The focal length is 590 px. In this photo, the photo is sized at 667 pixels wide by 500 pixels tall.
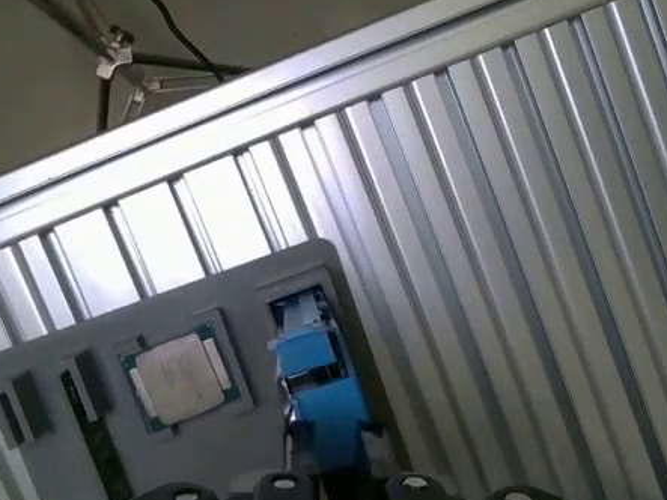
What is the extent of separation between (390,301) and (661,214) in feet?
0.537

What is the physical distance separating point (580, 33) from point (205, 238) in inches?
9.50

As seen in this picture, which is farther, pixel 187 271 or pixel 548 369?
pixel 548 369

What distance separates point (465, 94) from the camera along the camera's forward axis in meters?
0.337

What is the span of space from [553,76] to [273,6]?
83.8 centimetres

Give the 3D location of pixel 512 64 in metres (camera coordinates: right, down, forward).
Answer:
(0.101, -0.106, 0.344)

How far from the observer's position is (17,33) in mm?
1046

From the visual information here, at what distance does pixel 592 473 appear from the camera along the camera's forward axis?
0.354m

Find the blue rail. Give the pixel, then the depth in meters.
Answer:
(312, 378), 0.179 meters

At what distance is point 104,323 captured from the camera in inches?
12.56

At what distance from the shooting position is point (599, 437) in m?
0.353

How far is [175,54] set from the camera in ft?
3.492

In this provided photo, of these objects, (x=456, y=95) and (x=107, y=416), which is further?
(x=456, y=95)

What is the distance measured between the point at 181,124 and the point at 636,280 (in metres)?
0.274

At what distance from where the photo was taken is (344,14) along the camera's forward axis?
107.7 centimetres

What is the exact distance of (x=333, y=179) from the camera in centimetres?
33.4

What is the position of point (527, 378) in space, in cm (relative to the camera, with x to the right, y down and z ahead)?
(11.2, 7.5, 34.8)
